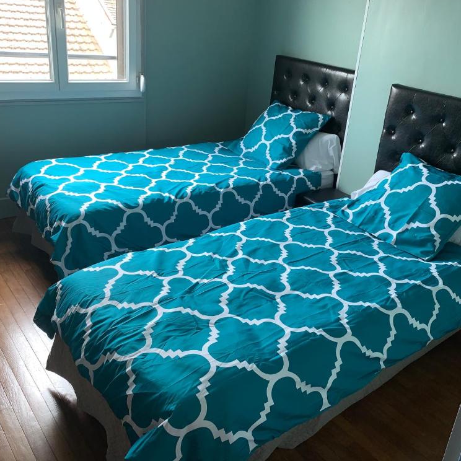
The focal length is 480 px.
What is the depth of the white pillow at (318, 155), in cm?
325.8
